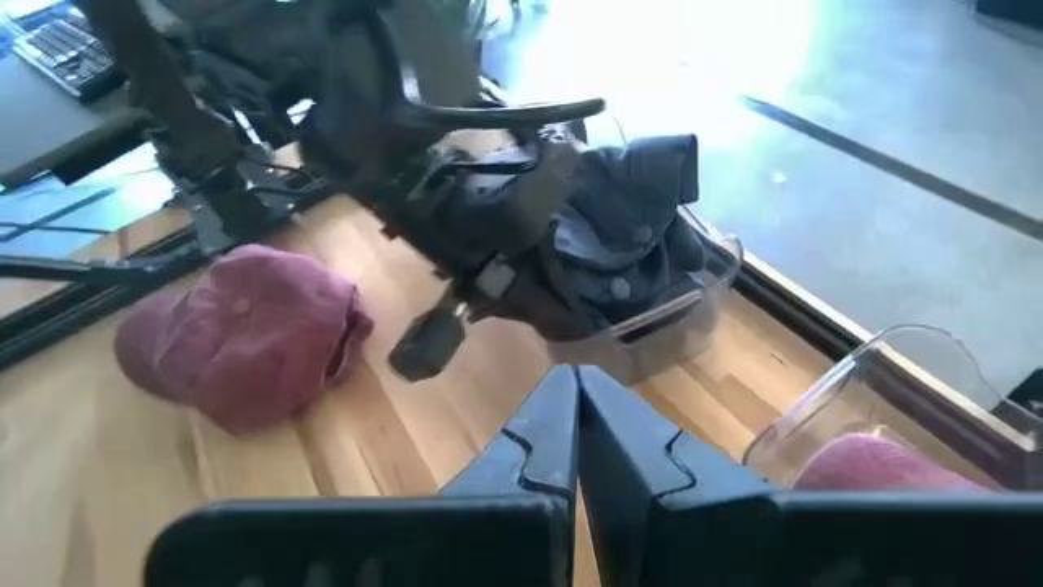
Operator: Along the camera axes (x forward, y right, z down), how far is the pink hat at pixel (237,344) from the camera in each direction? Give signed values in cm.
Robot: (46.7, -26.4, 4.3)
